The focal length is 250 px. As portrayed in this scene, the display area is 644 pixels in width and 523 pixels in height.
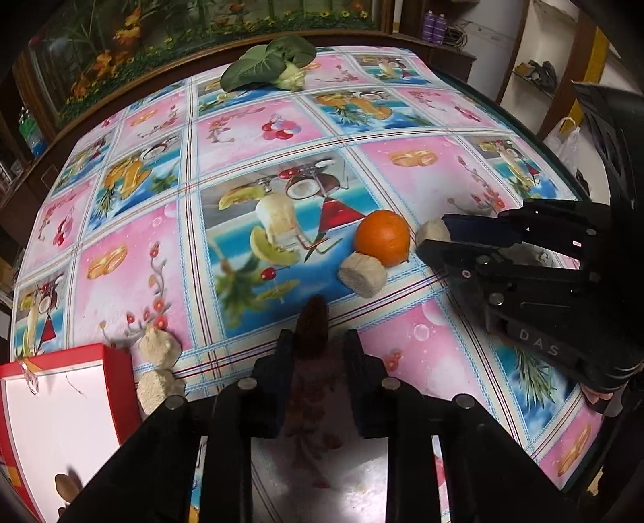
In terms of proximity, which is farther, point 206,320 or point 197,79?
point 197,79

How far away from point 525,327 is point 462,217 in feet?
0.302

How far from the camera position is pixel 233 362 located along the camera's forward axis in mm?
122

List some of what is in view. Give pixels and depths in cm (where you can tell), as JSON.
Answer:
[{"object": "red box", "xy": [51, 424]}, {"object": "beige round slice", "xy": [361, 274], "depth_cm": 12.3}, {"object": "dark brown date", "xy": [312, 328], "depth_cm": 12.0}]

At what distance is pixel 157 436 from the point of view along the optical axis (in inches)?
1.96

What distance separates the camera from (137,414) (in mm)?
98

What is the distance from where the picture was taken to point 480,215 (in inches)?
6.71

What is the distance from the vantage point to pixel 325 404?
11.2 centimetres

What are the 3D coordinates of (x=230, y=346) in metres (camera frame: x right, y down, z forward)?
(-0.048, 0.041, 0.126)

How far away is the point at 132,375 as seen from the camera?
11.1 cm

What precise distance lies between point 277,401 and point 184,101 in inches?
16.86

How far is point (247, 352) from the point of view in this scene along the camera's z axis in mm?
124

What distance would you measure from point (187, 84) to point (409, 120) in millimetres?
374

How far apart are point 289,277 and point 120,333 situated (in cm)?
12.7

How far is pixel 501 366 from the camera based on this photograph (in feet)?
0.377

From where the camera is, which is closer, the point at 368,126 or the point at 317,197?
the point at 317,197

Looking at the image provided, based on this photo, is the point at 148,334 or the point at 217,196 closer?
the point at 148,334

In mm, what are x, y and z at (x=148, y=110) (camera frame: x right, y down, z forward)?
(-290, -274, 277)
